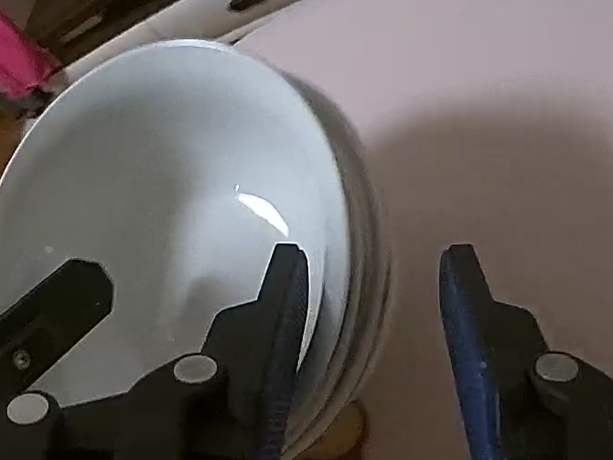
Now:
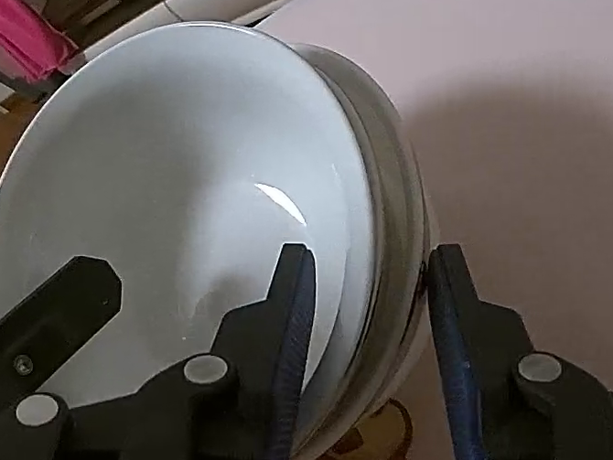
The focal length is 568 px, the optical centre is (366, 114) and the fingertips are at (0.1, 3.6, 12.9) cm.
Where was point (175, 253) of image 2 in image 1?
[161, 260]
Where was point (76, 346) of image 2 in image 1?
[66, 347]
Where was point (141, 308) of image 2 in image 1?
[126, 315]
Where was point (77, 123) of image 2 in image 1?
[70, 136]
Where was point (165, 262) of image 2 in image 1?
[151, 269]
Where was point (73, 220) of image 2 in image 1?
[64, 229]
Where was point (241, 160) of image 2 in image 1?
[227, 173]
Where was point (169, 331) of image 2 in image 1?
[155, 335]
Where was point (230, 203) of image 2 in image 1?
[214, 214]
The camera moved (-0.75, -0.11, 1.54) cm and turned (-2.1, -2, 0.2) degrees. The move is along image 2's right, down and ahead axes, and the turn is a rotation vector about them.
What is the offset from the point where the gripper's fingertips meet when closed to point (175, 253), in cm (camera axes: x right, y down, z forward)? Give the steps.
In image 1: (161, 260)
Lens distortion: too large to triangulate
Depth by eye ≈ 17.3 cm
Right of the camera ≈ -6.2 cm
Down from the camera ≈ 4.5 cm
From the fingertips = (right, down, depth) - fingertips = (-6.2, 4.5, 17.3) - (0.1, 3.6, 12.9) = (-6.3, 0.9, 4.4) cm
Between the fingers? no
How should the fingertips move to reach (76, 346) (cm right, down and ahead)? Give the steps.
In image 1: (66, 347)
Lens distortion: too large to triangulate
Depth by eye ≈ 12.7 cm
Right of the camera ≈ -7.7 cm
Down from the camera ≈ 6.2 cm
From the fingertips = (right, down, depth) - fingertips = (-7.7, 6.2, 12.7) - (0.1, 3.6, 12.9) = (-7.8, 2.6, -0.2) cm
Between the fingers? no
